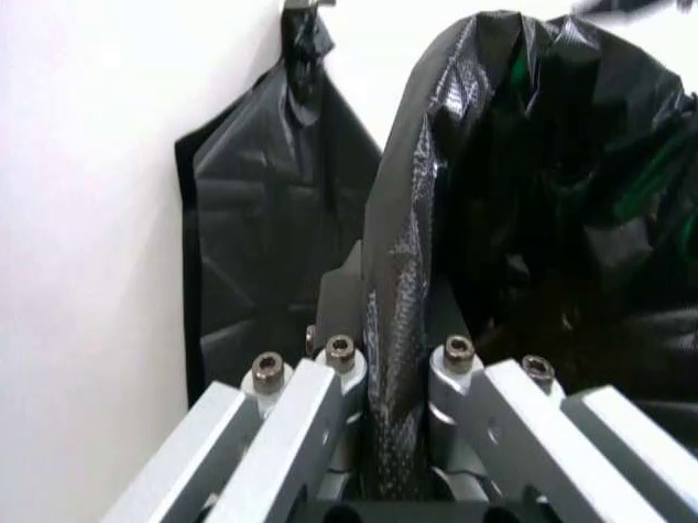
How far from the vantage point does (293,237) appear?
0.445 m

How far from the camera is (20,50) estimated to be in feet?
0.996

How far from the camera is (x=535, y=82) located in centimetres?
14.6

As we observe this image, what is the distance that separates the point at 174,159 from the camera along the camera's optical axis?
1.269 feet

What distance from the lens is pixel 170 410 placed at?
400 mm

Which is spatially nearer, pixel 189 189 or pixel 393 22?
pixel 189 189

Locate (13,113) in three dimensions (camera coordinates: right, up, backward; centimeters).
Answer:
(-29.0, 9.6, -30.4)

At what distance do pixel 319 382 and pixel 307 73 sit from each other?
16.49 inches

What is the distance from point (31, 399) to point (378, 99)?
511mm

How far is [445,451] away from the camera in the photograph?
95 millimetres

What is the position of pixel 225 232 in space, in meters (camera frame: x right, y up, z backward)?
(-0.133, 0.023, -0.381)

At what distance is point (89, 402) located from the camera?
351mm

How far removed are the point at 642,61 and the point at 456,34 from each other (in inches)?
3.82

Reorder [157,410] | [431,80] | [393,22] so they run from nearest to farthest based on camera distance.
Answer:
[431,80], [157,410], [393,22]

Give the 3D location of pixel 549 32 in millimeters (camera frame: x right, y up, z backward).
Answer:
(84, 72, -148)

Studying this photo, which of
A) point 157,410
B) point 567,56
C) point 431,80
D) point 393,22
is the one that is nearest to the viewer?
point 431,80

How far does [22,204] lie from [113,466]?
211 mm

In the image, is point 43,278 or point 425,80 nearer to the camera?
point 425,80

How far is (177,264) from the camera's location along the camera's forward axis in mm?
396

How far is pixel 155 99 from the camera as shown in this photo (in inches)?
14.63

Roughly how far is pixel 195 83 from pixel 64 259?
18.8 centimetres

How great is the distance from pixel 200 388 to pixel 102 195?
180mm

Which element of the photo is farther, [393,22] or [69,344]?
[393,22]
